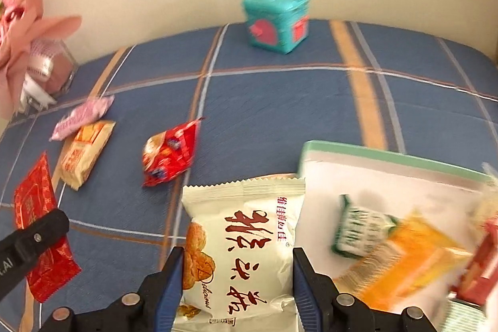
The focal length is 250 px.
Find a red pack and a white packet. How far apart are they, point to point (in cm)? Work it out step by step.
Red pack: at (167, 154), depth ≈ 22.6 cm
White packet: at (238, 301), depth ≈ 10.1 cm
Difference in the image plane ≈ 10.6 cm
Depth difference = 22.6 - 10.1 = 12.5 cm
Total distance = √(difference in the image plane² + depth difference²) = √(10.6² + 12.5²) = 16.4 cm
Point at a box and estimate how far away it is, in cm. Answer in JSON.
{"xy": [275, 10], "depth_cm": 25.1}
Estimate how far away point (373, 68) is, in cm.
27.1
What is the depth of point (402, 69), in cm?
26.4
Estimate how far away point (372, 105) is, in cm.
24.7
